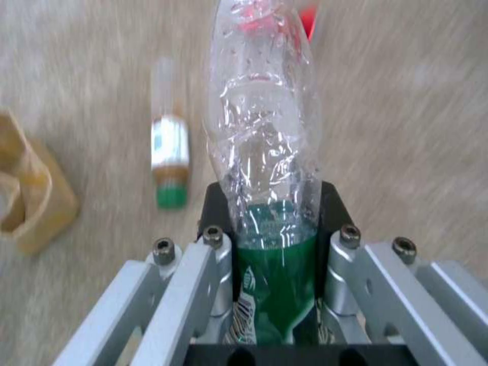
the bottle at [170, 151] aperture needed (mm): 51
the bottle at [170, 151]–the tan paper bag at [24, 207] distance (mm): 224
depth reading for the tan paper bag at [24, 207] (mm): 351
